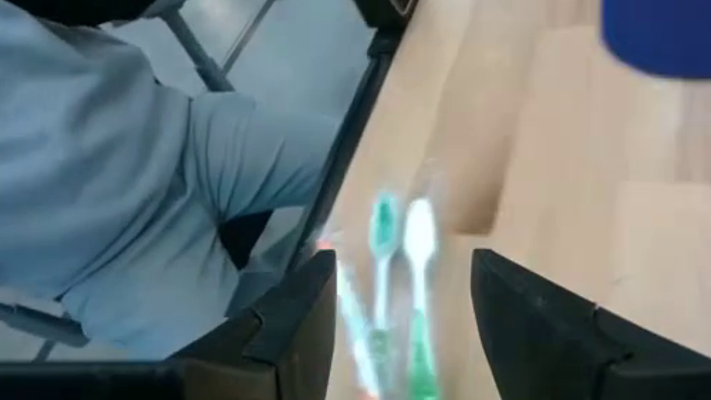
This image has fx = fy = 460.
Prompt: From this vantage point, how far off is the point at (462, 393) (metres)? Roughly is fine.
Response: 0.17

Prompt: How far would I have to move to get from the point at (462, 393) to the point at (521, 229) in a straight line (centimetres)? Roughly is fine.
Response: 7

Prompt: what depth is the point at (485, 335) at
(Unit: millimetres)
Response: 95

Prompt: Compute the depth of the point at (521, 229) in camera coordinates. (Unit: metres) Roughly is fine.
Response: 0.20

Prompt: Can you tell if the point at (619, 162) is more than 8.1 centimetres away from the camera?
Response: Yes

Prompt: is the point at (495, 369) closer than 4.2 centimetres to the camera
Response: No

